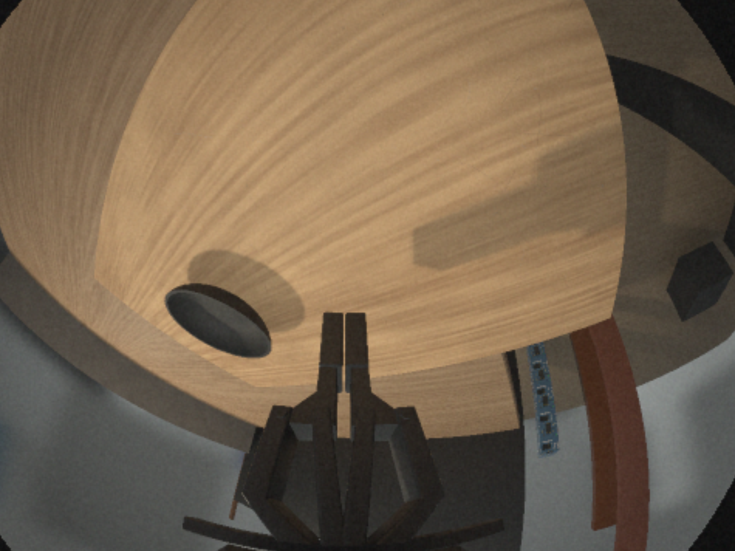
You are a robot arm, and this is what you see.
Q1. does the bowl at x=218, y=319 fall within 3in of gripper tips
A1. No.

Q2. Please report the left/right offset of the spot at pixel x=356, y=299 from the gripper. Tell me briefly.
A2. 0.3in right, more or less.

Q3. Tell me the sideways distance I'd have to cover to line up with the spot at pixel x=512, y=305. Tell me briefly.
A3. Something like 4.4in right.

